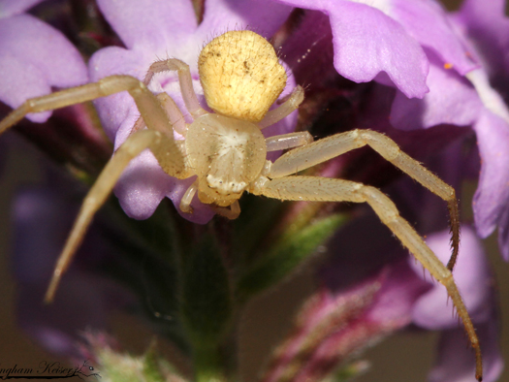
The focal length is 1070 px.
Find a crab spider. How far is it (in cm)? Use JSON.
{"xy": [240, 147], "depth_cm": 3.5}
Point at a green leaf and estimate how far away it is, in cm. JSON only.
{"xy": [285, 256], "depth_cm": 3.8}
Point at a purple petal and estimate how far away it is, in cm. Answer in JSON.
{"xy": [21, 62], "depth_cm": 3.4}
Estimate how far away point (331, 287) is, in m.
0.045
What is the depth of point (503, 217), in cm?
3.6
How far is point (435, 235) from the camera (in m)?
0.040
